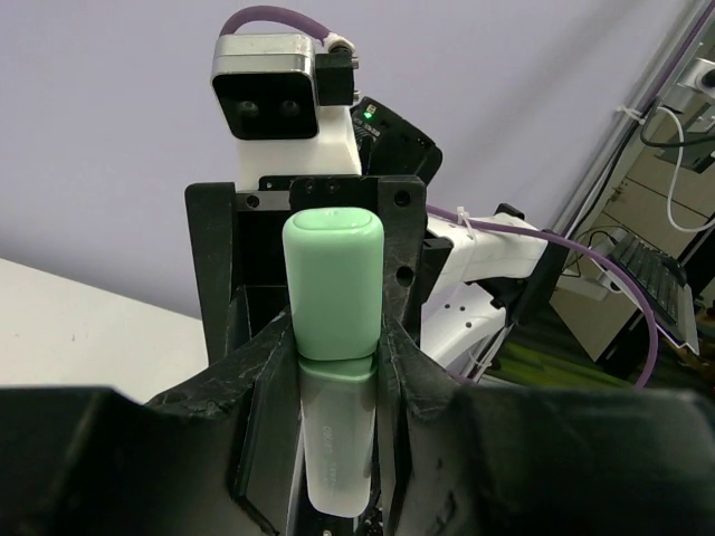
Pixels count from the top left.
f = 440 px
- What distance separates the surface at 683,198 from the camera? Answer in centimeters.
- about 303.5 cm
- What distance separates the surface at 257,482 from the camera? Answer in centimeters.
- about 7.7 cm
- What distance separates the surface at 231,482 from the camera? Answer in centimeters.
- about 6.4 cm
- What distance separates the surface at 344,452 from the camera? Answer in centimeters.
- about 13.4 cm
